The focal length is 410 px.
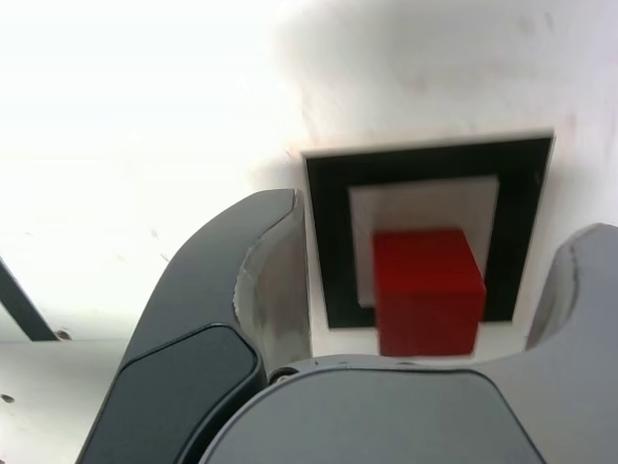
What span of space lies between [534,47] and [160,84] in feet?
0.443

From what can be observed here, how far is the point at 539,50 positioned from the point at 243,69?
0.104 meters

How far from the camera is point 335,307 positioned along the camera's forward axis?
21.8 centimetres

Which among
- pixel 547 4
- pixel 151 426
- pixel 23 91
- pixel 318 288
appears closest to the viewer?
pixel 151 426

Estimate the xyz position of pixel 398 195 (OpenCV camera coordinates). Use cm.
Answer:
(3.8, -1.6, 17.7)

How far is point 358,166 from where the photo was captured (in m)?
0.170

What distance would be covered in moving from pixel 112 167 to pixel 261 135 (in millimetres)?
69

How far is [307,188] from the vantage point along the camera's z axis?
17.8 centimetres

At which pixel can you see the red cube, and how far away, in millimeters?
(428,291), 155 millimeters

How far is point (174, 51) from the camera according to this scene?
14.8cm

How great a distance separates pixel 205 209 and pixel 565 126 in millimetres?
151

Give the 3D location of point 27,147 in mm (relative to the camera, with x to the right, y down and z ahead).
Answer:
(-122, -37, 174)

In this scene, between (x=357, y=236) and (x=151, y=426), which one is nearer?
(x=151, y=426)

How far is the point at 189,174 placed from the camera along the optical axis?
17.7 centimetres

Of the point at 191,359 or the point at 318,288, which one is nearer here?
the point at 191,359

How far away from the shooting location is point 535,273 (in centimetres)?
19.7

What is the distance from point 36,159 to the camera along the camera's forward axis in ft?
0.580

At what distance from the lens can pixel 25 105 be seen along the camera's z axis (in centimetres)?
16.2
